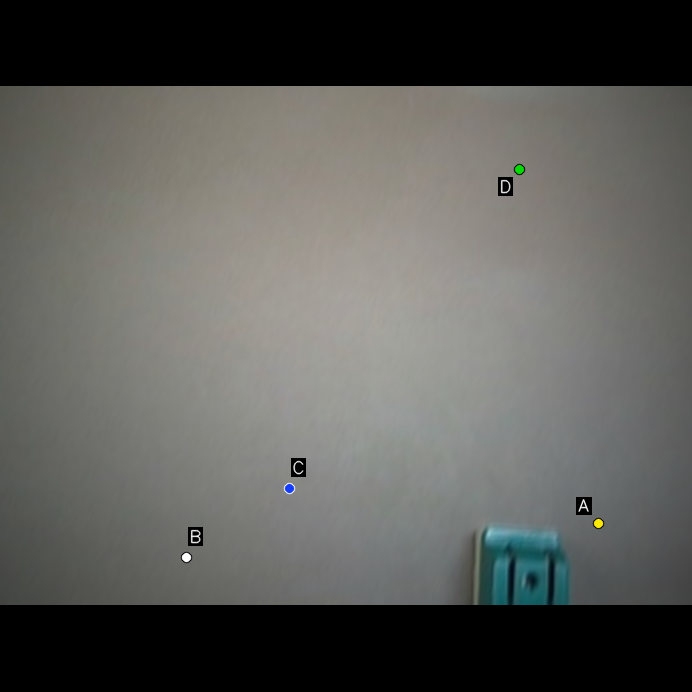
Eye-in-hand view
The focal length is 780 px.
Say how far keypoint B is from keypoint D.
31.5cm
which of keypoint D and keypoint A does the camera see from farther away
keypoint D
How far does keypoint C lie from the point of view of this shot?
44.4cm
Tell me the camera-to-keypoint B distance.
43.1cm
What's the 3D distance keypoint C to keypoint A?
18.3cm
